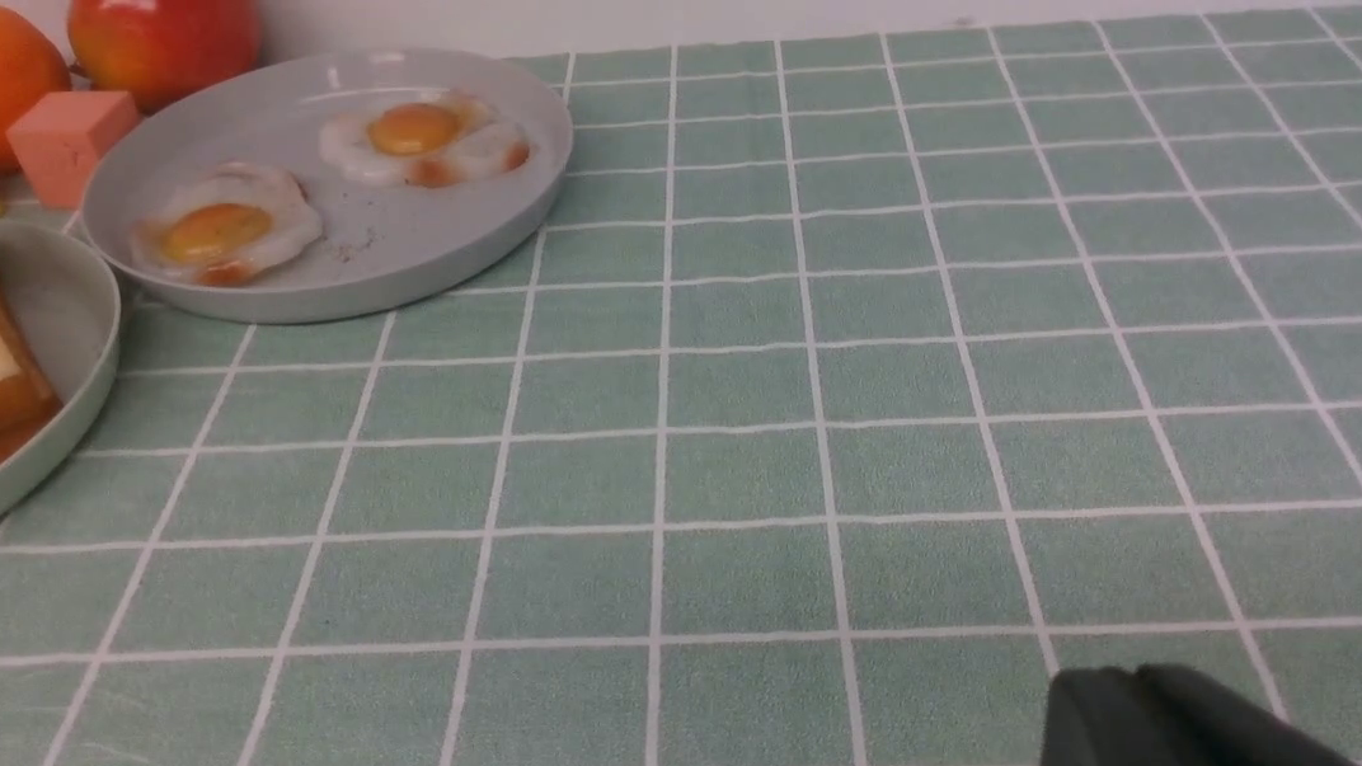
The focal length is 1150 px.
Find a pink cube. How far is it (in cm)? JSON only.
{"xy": [75, 125], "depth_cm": 45.4}
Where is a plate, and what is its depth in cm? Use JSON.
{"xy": [414, 236], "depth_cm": 43.3}
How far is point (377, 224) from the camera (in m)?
0.443
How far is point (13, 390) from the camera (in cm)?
33.2
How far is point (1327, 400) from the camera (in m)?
0.338
